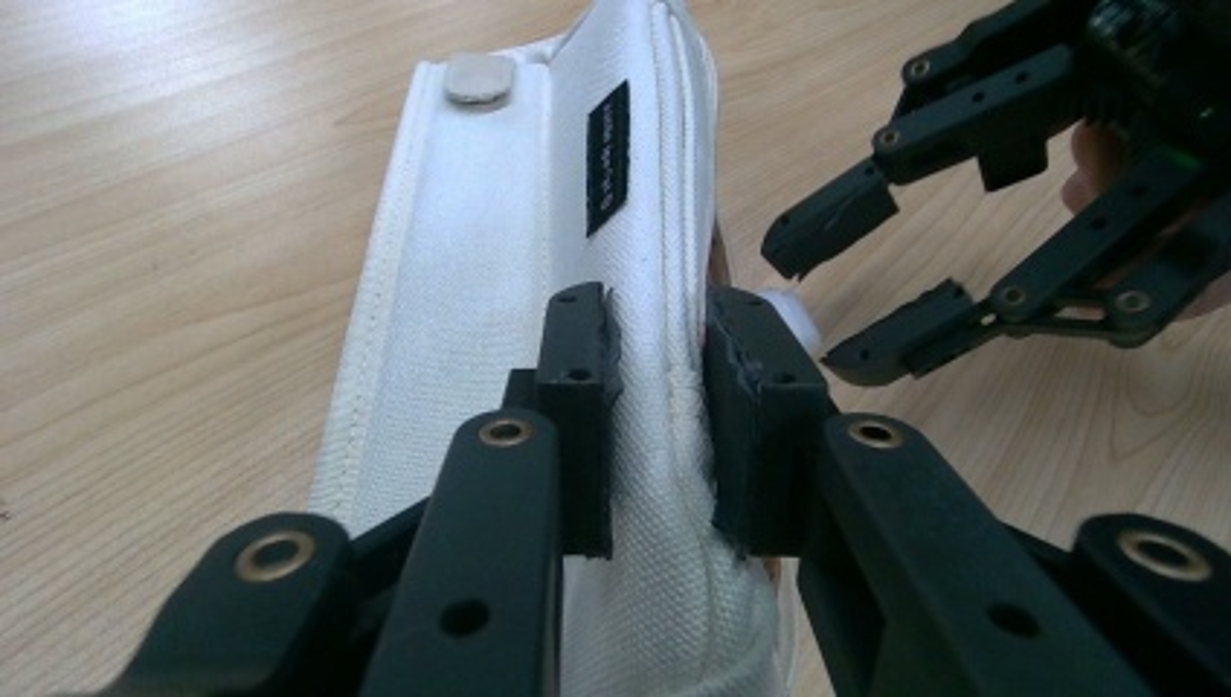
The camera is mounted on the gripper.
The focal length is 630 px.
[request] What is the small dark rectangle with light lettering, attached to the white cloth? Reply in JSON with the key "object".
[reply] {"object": "label"}
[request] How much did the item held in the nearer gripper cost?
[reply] The photo doesn't show what it cost, so I can't tell.
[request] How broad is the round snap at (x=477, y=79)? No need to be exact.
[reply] roughly 1 inch
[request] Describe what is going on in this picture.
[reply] A dark gripper in the foreground is holding a white fabric item between its two jaws, above a light surface with a wood grain. A second dark gripper reaches in from the right with its jaws open, and part of a hand can be seen behind it.
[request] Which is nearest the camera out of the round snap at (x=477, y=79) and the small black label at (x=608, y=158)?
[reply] the small black label
